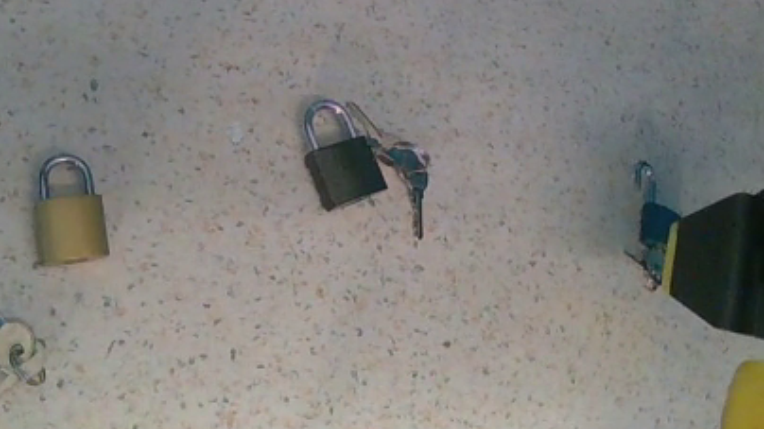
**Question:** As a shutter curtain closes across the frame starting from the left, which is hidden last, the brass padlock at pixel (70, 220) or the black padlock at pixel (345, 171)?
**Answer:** The black padlock

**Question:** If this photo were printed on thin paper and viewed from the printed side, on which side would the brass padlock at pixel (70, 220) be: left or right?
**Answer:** Left

